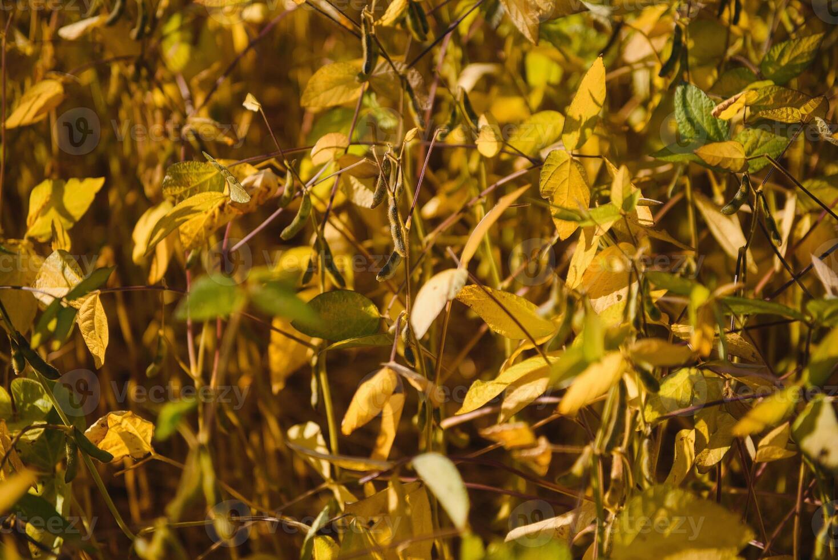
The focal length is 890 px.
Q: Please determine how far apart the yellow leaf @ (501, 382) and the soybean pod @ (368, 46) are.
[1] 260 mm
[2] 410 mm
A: [1]
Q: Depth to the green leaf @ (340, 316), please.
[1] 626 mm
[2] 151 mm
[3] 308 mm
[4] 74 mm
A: [1]
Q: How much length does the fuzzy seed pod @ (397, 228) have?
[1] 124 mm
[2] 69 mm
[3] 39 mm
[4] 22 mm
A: [3]
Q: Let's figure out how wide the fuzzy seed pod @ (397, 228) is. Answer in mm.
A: 9 mm
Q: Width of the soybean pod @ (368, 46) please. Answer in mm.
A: 12 mm
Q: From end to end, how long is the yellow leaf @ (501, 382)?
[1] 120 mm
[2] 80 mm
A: [2]
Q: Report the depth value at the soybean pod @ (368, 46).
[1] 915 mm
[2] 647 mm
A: [2]
